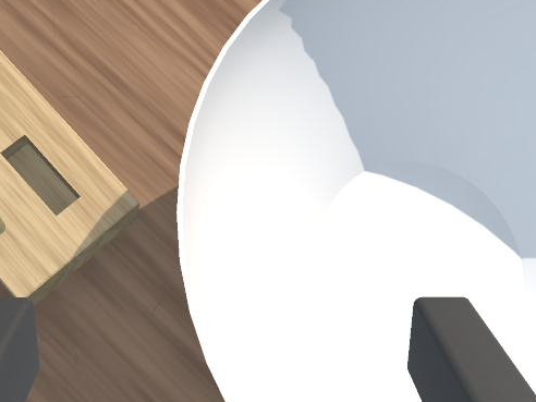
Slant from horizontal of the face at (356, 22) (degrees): 53
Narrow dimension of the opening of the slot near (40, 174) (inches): 0.4
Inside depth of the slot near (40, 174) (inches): 0.3
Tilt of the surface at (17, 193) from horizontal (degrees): 0
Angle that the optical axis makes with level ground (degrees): 70
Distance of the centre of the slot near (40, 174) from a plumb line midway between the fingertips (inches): 2.6
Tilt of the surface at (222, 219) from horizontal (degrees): 49
